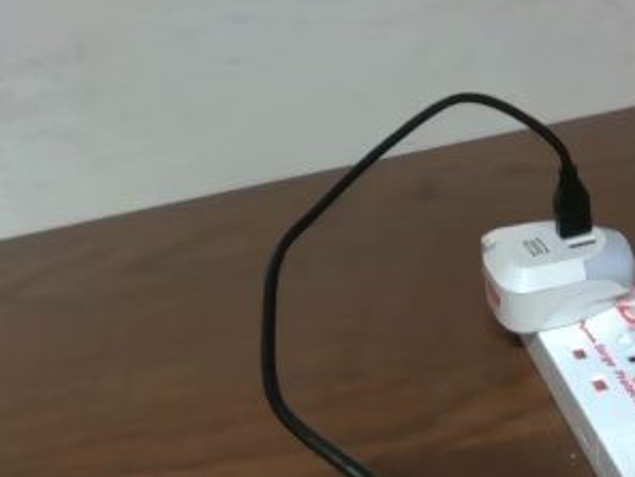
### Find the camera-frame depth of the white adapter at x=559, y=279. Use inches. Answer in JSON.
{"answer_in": 12.8}

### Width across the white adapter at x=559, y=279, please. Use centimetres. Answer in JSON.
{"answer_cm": 7.0}

